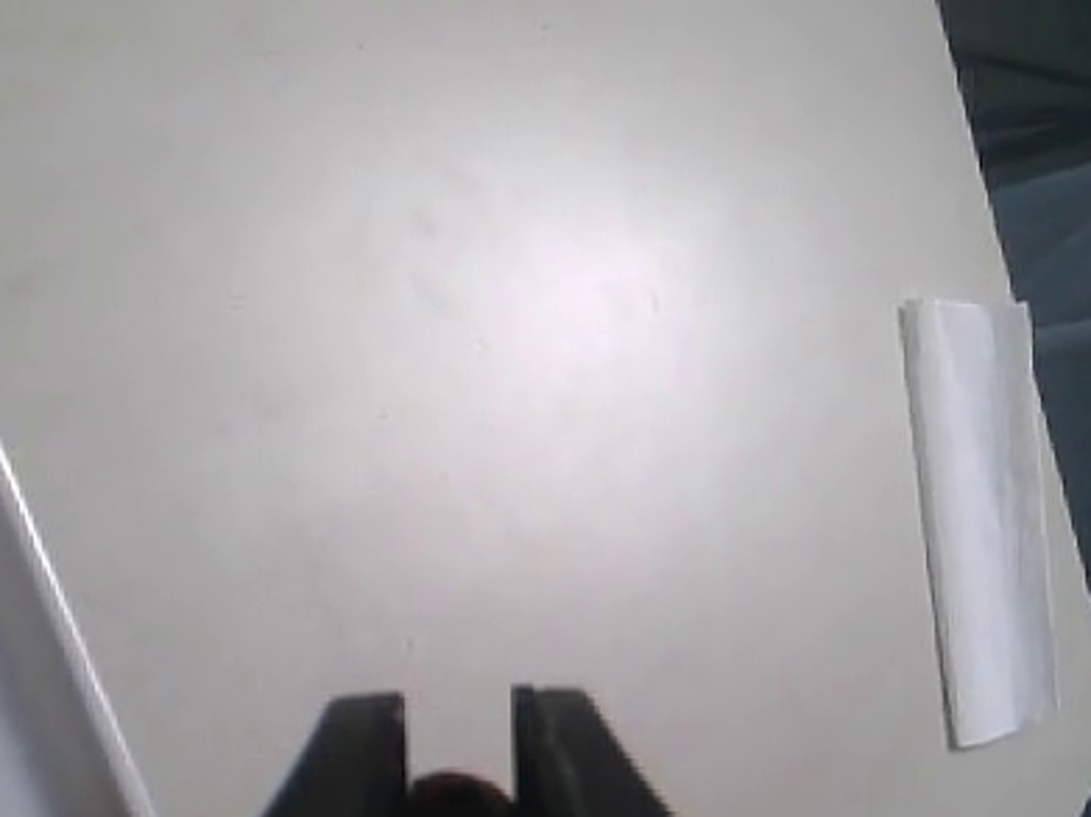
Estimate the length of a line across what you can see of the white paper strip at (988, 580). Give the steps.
True span ~ 23.7 cm
Edge pixels: (964, 306), (1002, 733)
Span in pixels = sqrt((1002 - 964)**2 + (733 - 306)**2) = 429 px
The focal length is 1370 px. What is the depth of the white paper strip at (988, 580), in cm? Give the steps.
Distance = focal length * true span / span in pixels = 1370 * 23.7 / 429 = 75.7 cm
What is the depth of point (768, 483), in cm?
60.5
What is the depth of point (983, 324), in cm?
79.1
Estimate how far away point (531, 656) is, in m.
0.465
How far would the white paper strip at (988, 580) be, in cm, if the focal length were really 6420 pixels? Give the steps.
Distance = focal length * true span / span in pixels = 6420 * 23.7 / 429 = 354.7 cm
